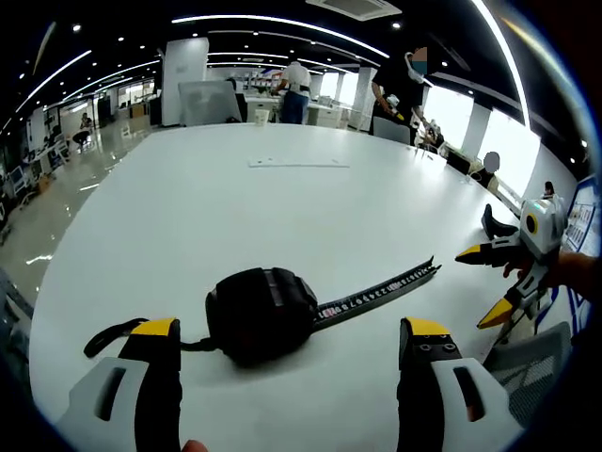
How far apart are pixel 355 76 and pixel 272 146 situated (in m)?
6.553

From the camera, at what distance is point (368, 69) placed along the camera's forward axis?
14.353ft

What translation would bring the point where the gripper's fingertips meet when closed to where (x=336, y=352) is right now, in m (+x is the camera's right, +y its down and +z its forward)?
(0.036, 0.066, 0.054)

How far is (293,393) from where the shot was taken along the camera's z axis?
13.4 centimetres

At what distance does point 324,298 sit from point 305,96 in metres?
3.032

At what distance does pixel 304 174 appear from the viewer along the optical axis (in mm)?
474

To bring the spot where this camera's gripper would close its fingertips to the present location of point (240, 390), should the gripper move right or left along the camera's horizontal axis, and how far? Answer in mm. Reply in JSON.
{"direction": "left", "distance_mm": 54}

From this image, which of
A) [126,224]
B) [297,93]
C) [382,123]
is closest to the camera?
[126,224]

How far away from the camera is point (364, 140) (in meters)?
0.984

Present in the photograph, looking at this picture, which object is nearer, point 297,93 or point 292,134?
point 292,134

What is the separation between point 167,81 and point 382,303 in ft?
17.493

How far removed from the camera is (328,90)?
5.349 meters

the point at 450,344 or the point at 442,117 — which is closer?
the point at 450,344

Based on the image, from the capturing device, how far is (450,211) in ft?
1.593

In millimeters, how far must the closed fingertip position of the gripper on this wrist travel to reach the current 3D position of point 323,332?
89

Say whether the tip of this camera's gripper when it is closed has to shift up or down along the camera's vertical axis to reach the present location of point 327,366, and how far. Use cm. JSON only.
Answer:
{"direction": "down", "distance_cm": 7.4}

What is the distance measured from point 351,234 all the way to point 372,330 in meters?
0.164

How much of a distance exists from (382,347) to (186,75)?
538.5 cm

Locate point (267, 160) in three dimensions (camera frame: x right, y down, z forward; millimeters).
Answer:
(-78, -183, 509)

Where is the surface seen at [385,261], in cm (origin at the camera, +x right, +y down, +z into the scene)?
(13.4, 4.9, 27.9)

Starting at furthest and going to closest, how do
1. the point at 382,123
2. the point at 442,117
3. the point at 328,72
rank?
the point at 328,72 > the point at 442,117 > the point at 382,123

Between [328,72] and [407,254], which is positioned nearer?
[407,254]

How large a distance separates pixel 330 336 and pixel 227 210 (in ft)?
0.814

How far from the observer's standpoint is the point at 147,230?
9.96 inches

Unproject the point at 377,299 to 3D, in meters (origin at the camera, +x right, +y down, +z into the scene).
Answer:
(0.096, 0.084, 0.213)

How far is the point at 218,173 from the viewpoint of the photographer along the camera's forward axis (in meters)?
0.419

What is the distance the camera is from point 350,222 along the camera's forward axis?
13.51 inches
